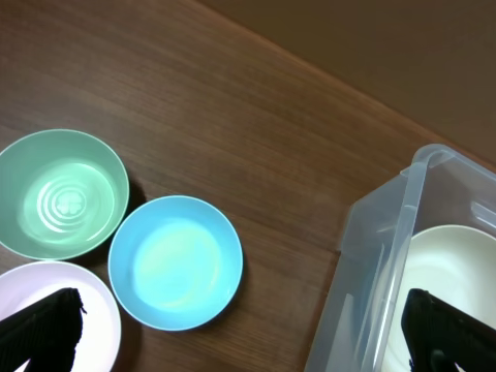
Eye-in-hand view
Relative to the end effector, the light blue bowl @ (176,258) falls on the left.
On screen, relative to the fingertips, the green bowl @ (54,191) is higher.
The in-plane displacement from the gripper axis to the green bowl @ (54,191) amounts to 0.193 meters left and 0.080 meters down.
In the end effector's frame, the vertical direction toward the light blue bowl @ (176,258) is down.
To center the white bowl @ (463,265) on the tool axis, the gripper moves 0.241 meters right and 0.166 meters down.
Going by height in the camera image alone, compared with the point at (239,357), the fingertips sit higher.
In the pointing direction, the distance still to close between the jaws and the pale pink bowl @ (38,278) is 0.154 meters.
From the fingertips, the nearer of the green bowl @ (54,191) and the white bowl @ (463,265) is the green bowl.
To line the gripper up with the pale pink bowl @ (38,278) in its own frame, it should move 0.180 meters left and 0.127 meters down.
